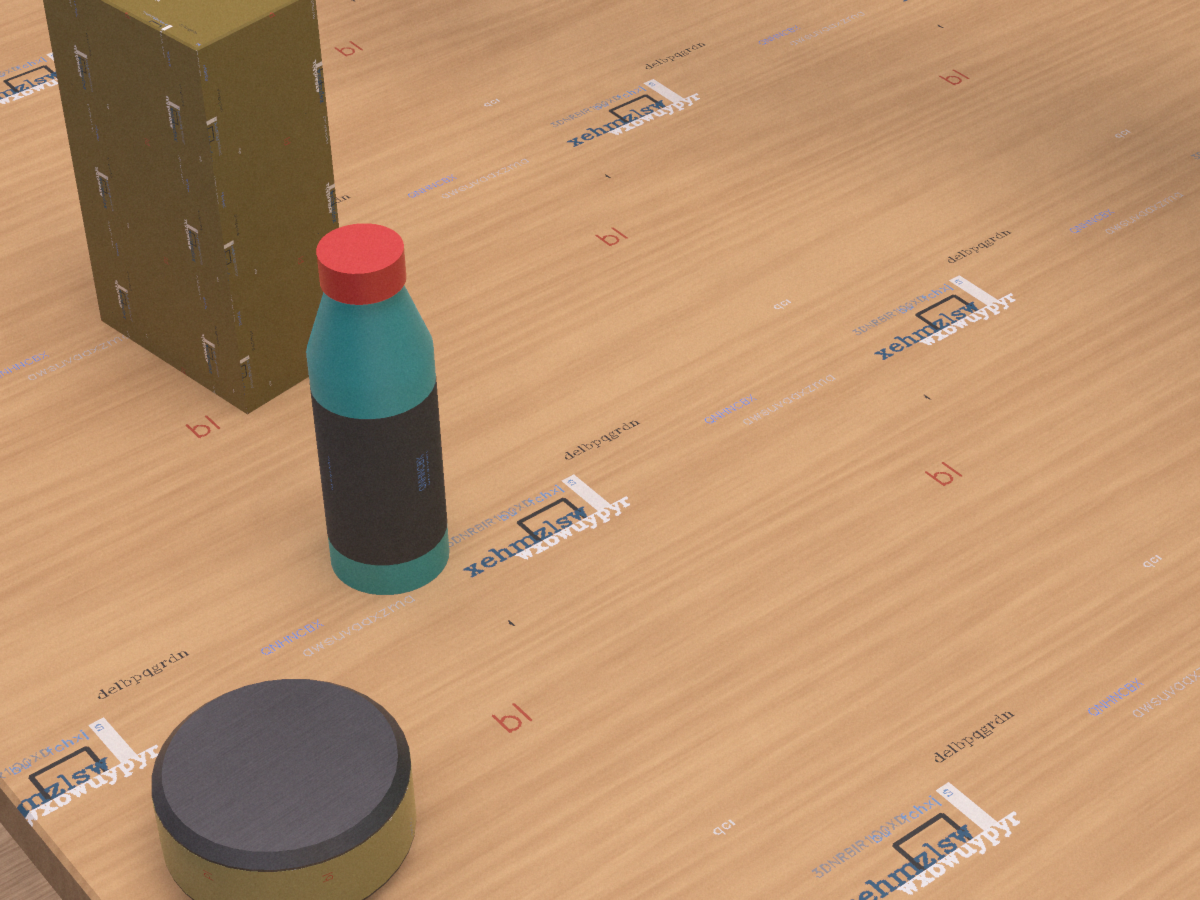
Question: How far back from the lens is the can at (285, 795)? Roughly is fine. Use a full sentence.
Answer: In camera coordinates, the can at (285, 795) has a depth of 807 mm.

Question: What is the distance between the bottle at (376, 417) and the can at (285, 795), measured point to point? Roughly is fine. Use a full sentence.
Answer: The bottle at (376, 417) and the can at (285, 795) are 143 mm apart.

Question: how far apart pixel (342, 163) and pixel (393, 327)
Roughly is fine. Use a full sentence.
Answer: A string stretched from pixel (342, 163) to pixel (393, 327) would measure 309 mm.

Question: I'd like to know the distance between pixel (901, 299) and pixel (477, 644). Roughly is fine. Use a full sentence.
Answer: distance from pixel (901, 299) to pixel (477, 644) is roughly 270 mm

